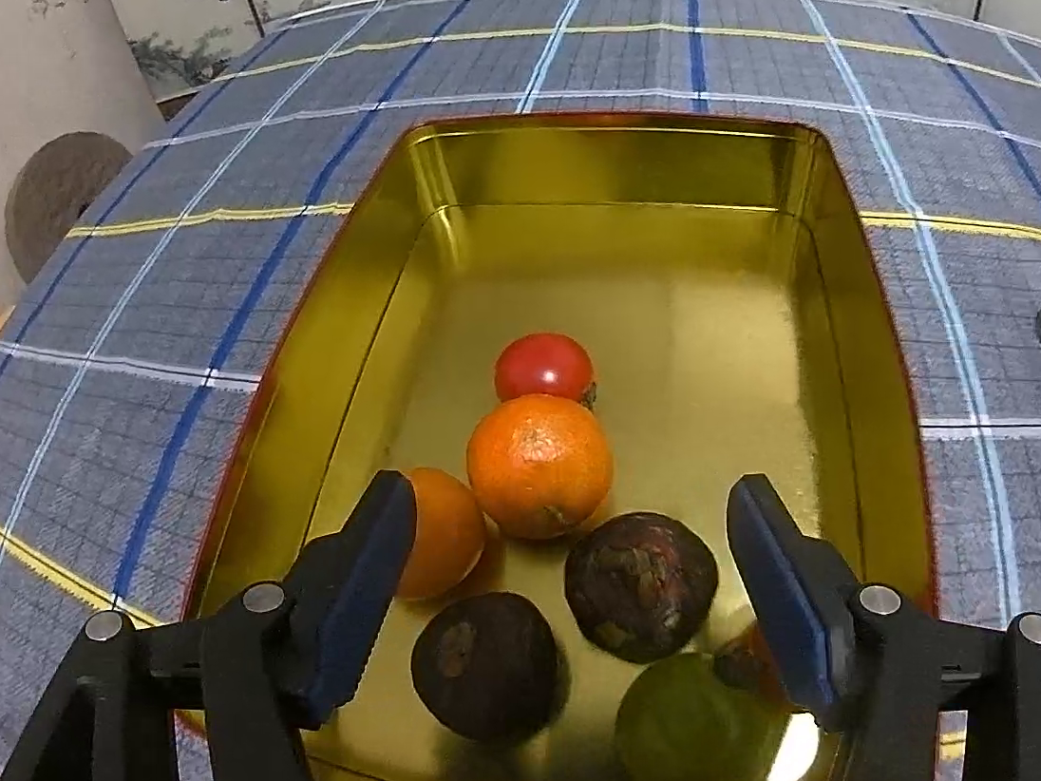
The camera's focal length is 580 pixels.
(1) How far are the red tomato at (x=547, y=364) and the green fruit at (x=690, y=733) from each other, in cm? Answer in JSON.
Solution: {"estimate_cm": 11.1}
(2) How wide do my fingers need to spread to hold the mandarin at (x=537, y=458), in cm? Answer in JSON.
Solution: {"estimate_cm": 3.8}
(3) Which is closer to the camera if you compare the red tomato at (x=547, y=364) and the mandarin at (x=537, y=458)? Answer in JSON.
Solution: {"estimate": "mandarin"}
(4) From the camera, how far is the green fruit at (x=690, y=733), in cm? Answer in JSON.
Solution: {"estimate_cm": 10.2}
